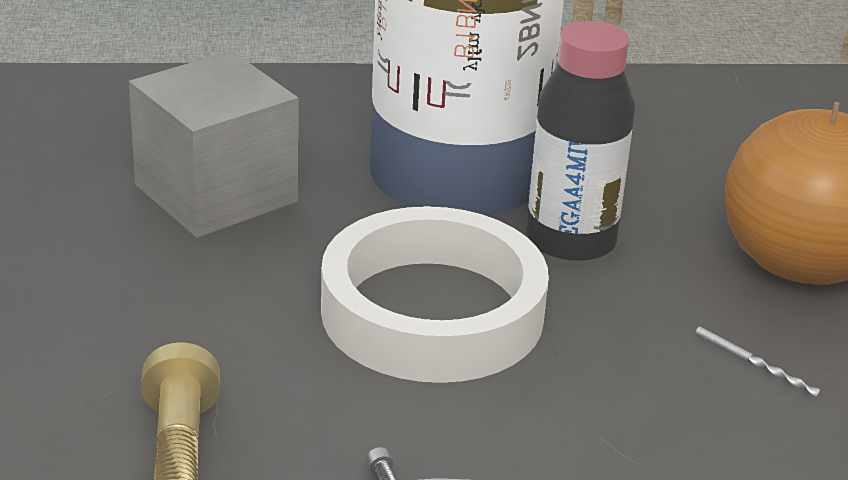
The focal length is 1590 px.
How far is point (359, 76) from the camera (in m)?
0.875
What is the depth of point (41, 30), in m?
2.459
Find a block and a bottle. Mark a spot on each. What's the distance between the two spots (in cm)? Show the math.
Block: pixel (214, 142), depth ≈ 71.4 cm
Bottle: pixel (582, 145), depth ≈ 70.0 cm
Difference in the image plane ≈ 16.4 cm
Depth difference = 71.4 - 70.0 = 1.4 cm
Distance = √(difference in the image plane² + depth difference²) = √(16.4² + 1.4²) = 16.5 cm
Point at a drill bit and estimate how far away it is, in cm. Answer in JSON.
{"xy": [754, 360], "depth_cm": 67.3}
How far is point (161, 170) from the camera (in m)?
0.742
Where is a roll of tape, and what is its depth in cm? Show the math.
Pixel: (424, 339)
Opposite edges: (321, 288), (545, 300)
Size in the image = √((545 - 321)² + (300 - 288)²) = 224 px
True size ≈ 9.5 cm
Depth = focal length · true size / size in the image = 1590 · 9.5 / 224 = 67.4 cm
